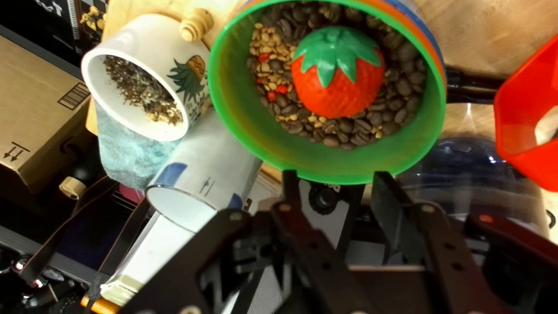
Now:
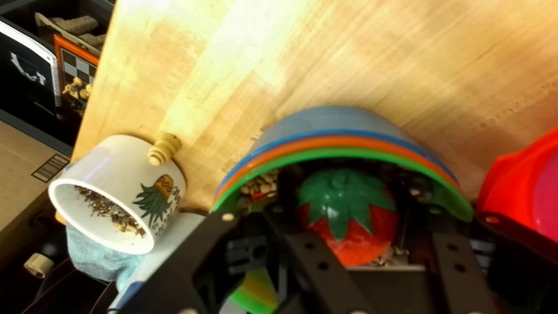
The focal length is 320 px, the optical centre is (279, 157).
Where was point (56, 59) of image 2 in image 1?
out of view
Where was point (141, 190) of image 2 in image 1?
[174, 65]
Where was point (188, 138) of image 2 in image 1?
[220, 14]
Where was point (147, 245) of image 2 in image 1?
[181, 130]
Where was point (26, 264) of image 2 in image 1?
[61, 186]
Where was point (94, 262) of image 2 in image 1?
[126, 168]
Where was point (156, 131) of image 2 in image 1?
[186, 7]
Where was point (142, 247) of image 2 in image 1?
[175, 134]
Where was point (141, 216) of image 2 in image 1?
[176, 91]
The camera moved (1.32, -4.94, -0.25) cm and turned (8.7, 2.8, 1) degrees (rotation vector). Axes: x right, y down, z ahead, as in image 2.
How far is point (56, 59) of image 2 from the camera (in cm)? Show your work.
In image 1: out of view, so can't triangulate
Depth ≈ 98.7 cm
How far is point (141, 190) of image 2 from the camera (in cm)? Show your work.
In image 1: (174, 65)
Lens distortion: small
With the camera's turn undone = (174, 65) rotated by (-8.7, -2.8, -1) degrees = (159, 117)
Parallax in y = 117 - 190 = -73 px
Pixels from centre = 117 - 157 = -40 px
Depth = (focal length * move down - pixels from centre * move ahead) / parallax = (320 * (-4.94) - (-40) * (-0.25)) / (-73) = (-1580.8 - 10) / (-73) = -1590.8 / (-73) = 21.8 cm
